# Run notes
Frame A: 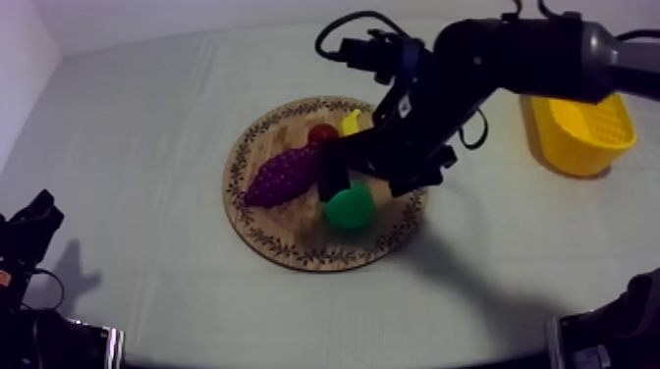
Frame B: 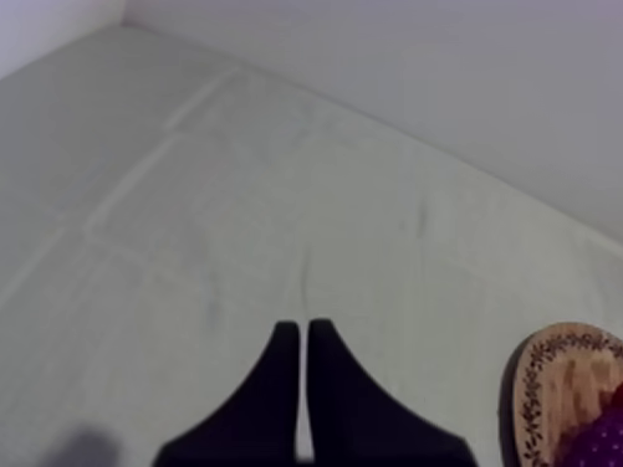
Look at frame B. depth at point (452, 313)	42.1cm
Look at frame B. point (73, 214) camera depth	37.9cm
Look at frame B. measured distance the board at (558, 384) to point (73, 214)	45.2cm
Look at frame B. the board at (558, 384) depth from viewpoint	37.3cm
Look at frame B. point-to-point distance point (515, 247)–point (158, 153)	41.9cm
